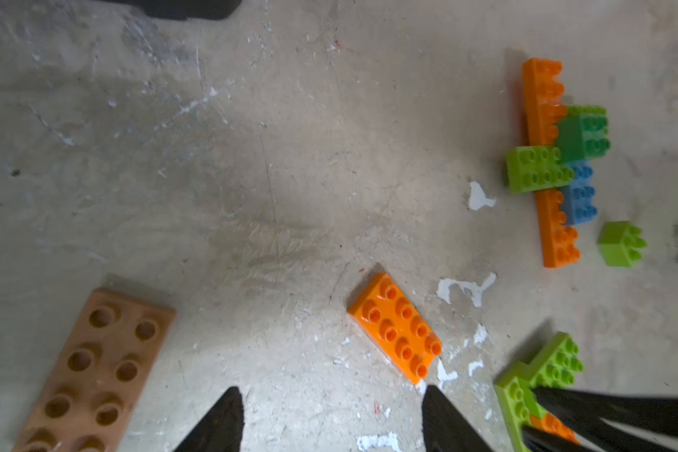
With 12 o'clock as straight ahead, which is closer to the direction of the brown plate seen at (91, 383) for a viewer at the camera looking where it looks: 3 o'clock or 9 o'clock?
9 o'clock
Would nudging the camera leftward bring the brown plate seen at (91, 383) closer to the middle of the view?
Yes
